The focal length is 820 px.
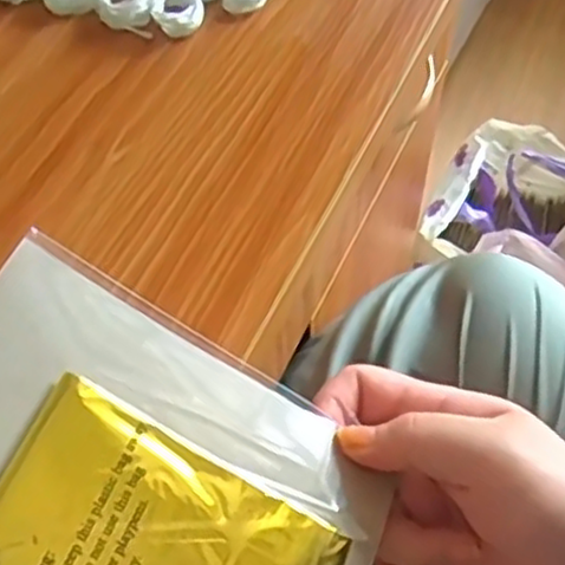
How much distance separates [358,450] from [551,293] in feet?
0.786

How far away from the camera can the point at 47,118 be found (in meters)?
0.384

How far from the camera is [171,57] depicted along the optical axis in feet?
1.344

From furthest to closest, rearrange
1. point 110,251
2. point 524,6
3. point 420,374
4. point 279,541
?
point 524,6
point 420,374
point 110,251
point 279,541

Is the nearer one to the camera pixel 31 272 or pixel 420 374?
pixel 31 272

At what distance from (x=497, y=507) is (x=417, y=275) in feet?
0.794

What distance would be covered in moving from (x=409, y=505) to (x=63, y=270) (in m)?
0.159

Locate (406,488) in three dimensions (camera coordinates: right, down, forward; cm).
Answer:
(4.8, 8.1, 32.0)

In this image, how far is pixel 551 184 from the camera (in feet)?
3.806

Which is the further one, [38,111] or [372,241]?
[372,241]

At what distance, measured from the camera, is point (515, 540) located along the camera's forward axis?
29.2 cm

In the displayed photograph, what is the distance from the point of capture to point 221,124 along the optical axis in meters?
0.380

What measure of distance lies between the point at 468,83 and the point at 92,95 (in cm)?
141.8

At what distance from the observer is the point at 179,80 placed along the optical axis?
1.308 ft

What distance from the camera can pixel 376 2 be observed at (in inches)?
17.13

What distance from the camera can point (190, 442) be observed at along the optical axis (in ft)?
0.922

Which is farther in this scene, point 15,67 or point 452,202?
point 452,202

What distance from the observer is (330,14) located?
0.432 meters

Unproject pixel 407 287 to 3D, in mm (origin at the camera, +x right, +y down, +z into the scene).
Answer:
(78, 3, 514)

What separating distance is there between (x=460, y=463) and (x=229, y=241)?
12.9 centimetres

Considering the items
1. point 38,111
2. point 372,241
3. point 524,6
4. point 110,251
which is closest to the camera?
point 110,251

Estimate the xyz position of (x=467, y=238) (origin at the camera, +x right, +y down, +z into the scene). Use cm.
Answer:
(23.3, -5.6, 102.7)

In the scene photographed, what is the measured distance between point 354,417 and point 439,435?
0.038 metres
